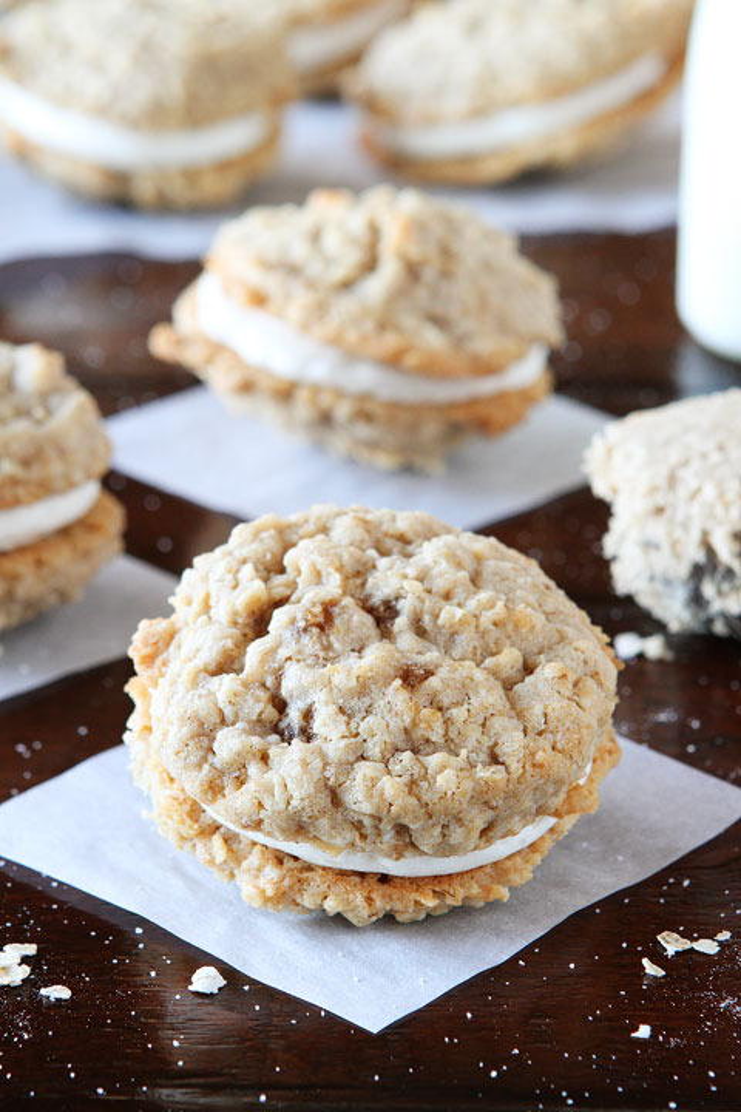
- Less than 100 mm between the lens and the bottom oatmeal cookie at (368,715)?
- no
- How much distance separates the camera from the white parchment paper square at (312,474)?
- 509 mm from the camera.
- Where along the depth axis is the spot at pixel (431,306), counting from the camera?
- It's roughly 480 mm from the lens.
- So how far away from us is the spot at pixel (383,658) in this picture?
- Estimated at 351 mm.
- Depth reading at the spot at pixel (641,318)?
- The camera is 588 mm from the spot at pixel (641,318).
